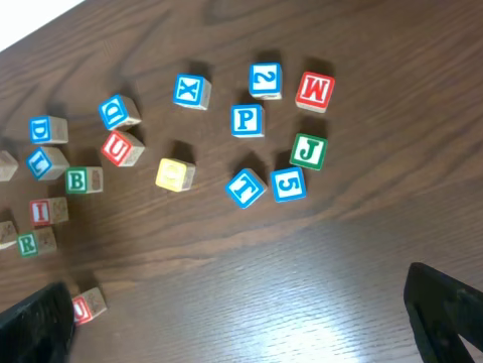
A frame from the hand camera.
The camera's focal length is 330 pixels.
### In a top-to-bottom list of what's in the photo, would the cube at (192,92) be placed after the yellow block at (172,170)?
no

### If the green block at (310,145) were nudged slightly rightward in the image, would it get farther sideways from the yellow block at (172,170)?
yes

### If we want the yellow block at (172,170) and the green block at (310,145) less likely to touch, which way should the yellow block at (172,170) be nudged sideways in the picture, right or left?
left

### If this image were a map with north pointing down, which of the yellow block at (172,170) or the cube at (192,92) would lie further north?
the yellow block

